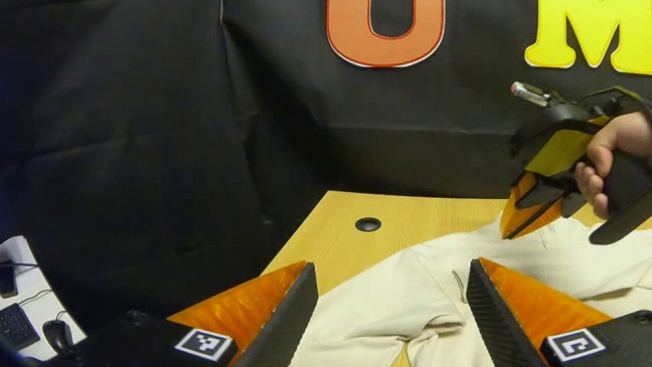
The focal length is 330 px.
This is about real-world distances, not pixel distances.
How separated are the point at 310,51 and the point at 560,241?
0.707 m

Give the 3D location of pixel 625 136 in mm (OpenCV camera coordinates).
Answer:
(234, -33, 171)

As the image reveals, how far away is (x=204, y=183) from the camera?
0.834 meters

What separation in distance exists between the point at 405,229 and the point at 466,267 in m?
0.179

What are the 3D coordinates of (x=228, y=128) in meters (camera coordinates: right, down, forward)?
(-0.268, -0.158, 0.835)

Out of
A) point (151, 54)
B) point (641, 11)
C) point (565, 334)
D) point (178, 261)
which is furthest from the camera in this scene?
point (178, 261)

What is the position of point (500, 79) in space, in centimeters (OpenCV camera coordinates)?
(34.9, -23.4, 54.8)

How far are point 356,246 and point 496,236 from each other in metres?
0.264

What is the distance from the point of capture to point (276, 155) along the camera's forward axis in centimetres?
88.1

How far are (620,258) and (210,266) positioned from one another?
99.7 centimetres

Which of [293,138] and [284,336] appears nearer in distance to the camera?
[284,336]

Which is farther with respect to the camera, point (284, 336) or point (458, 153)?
point (458, 153)

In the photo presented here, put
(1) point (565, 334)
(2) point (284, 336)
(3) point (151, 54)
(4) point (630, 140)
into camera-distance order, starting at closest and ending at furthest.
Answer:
(1) point (565, 334) < (2) point (284, 336) < (4) point (630, 140) < (3) point (151, 54)

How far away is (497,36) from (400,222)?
48.6cm

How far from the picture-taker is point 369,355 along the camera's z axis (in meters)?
0.344

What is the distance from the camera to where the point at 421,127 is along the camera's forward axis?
66.5cm

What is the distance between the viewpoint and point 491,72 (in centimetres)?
55.0

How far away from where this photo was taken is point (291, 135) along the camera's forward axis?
0.840m

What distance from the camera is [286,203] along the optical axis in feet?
3.069

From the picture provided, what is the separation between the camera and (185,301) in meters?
0.878

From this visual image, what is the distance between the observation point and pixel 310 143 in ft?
2.694

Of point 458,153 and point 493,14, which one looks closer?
point 493,14

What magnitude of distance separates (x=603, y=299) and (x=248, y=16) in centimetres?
97.3
